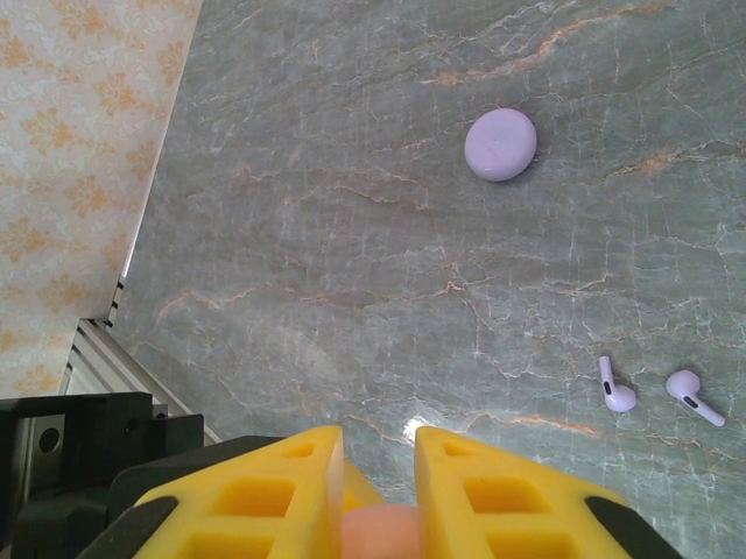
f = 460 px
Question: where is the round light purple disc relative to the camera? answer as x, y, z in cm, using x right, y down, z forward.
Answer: (8.4, -9.1, 30.6)

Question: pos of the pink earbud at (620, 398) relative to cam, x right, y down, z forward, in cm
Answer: (14.1, 7.1, 26.2)

